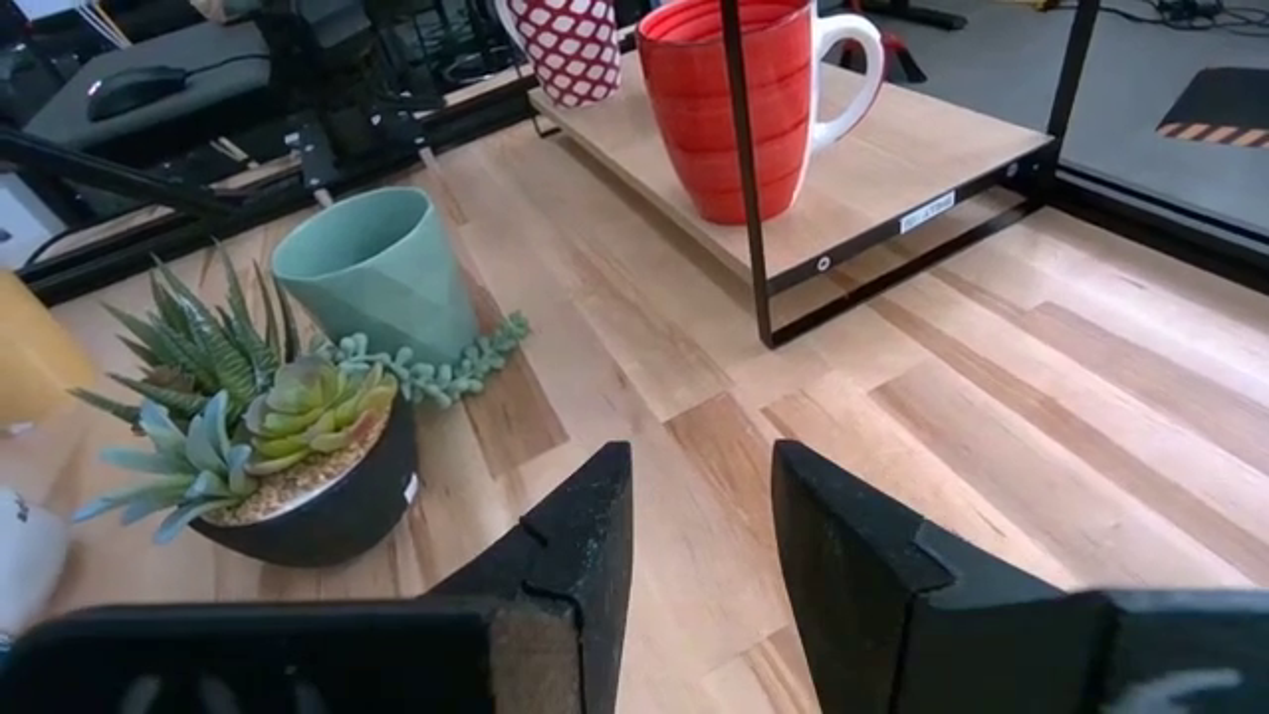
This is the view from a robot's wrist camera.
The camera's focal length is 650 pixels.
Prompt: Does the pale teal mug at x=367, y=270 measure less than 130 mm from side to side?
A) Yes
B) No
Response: A)

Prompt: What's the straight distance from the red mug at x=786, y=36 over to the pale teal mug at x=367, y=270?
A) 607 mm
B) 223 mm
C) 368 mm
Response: B)

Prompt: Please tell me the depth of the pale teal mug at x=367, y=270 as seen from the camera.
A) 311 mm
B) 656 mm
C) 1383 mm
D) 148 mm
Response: A)

